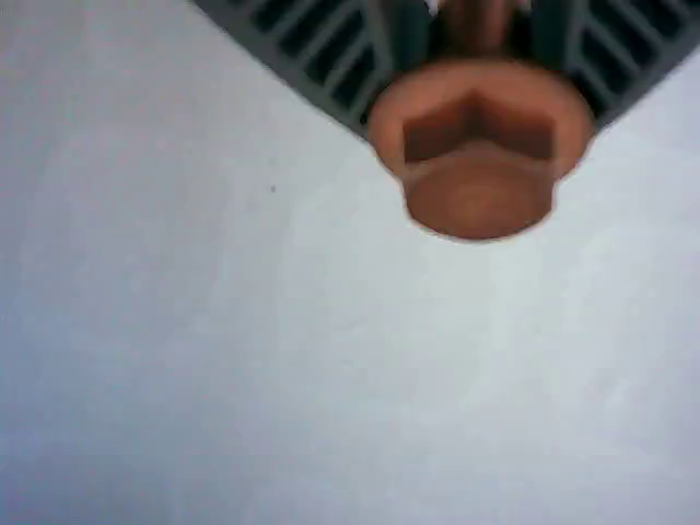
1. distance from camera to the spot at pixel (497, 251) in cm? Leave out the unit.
24.7
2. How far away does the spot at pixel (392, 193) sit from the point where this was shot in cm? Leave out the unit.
23.5
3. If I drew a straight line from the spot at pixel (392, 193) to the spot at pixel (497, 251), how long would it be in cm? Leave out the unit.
6.1
